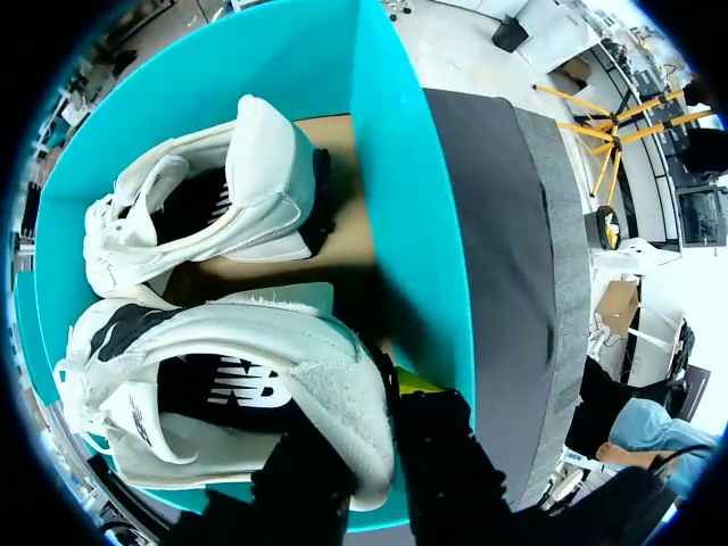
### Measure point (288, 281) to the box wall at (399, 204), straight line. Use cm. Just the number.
12.4

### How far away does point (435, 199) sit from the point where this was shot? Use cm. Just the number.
7.5

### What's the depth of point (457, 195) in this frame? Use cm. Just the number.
21.2

